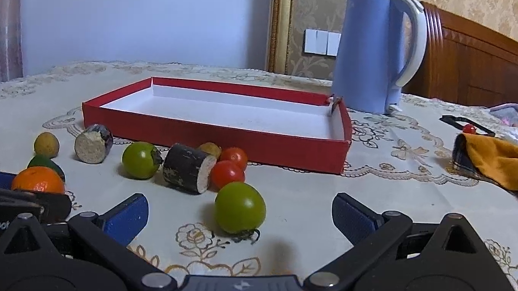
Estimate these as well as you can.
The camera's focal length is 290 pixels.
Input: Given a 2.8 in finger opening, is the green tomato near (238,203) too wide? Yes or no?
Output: No
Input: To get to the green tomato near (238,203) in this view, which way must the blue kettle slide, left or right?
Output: Left
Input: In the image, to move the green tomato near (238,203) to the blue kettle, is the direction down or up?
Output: Up
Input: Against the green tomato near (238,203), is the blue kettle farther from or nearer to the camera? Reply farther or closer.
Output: Farther
